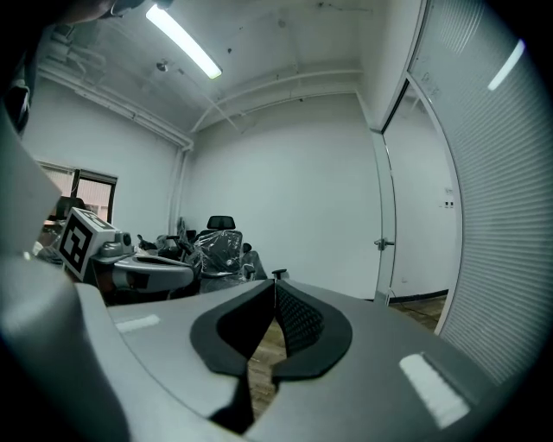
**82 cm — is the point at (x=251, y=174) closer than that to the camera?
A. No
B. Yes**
A.

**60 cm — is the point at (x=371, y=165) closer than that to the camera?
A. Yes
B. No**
B.

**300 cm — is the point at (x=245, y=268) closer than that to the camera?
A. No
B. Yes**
B.

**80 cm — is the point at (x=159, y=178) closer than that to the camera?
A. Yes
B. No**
B.

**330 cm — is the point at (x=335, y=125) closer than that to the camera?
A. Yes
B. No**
A.

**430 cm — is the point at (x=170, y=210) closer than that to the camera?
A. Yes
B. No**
A.

